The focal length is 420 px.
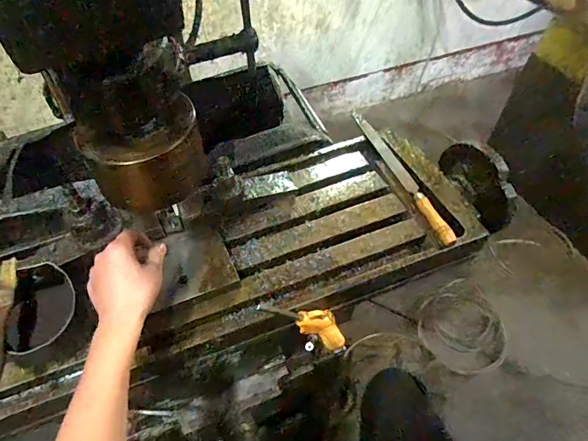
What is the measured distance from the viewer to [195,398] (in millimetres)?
585

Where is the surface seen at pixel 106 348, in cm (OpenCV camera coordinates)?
(-16.9, 11.5, 35.8)

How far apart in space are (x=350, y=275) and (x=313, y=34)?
1464mm

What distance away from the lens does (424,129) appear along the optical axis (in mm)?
2286

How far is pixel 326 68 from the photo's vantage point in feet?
6.272

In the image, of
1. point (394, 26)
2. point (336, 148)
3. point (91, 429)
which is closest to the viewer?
point (91, 429)

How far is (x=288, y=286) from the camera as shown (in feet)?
1.716

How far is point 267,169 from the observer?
644 mm

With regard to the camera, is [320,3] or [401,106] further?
[401,106]

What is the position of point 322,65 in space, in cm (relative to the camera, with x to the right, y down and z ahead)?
(12.0, -69.0, 188.9)

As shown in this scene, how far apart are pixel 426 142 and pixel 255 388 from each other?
193.2 centimetres

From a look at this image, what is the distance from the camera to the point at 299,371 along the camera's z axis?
646mm

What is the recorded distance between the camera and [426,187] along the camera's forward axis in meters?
0.625

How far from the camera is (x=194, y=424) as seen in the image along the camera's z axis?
57.5 cm

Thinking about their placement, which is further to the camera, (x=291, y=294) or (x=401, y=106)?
(x=401, y=106)

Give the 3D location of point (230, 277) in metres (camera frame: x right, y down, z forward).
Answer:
(-0.080, 0.070, 0.511)

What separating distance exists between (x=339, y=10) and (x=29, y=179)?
143.6 cm

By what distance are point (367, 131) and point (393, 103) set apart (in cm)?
170.8

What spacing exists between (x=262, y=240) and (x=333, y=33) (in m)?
1.489

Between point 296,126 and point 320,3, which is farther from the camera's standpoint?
point 320,3

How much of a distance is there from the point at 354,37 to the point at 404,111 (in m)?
0.599

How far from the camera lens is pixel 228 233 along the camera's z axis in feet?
1.855

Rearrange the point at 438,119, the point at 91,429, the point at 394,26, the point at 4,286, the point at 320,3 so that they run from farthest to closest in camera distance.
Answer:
the point at 438,119 > the point at 394,26 > the point at 320,3 > the point at 4,286 > the point at 91,429
